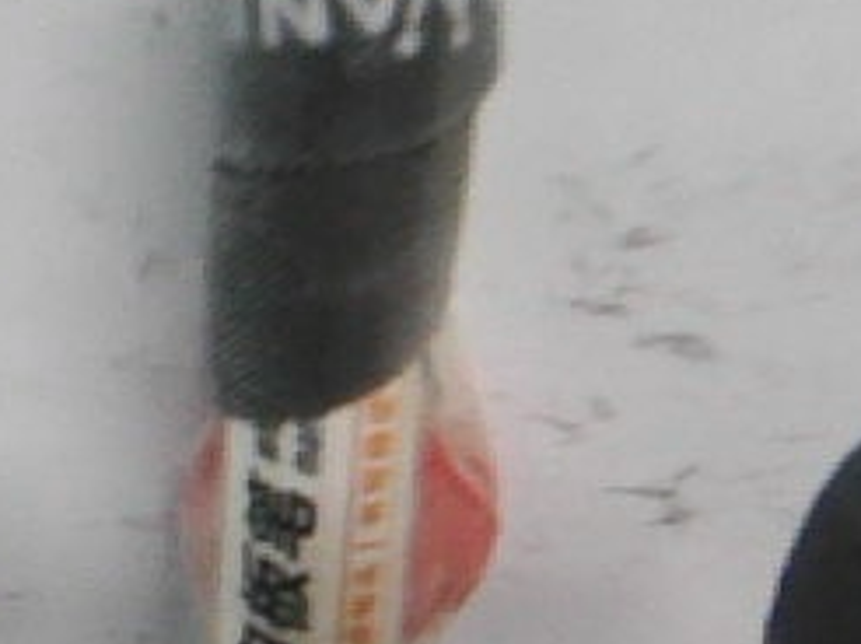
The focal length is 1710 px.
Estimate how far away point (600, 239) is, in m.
0.15
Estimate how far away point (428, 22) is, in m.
0.12
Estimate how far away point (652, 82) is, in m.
0.15
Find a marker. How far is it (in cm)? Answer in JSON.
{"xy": [341, 477], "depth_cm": 13.6}
